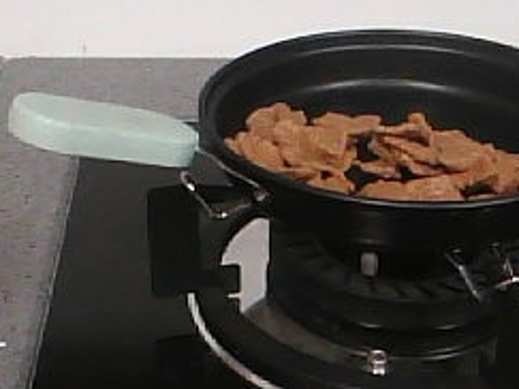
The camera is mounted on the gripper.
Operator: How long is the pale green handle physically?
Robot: Roughly 61 millimetres at its longest.
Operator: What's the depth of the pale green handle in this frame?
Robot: Maybe 328 millimetres.
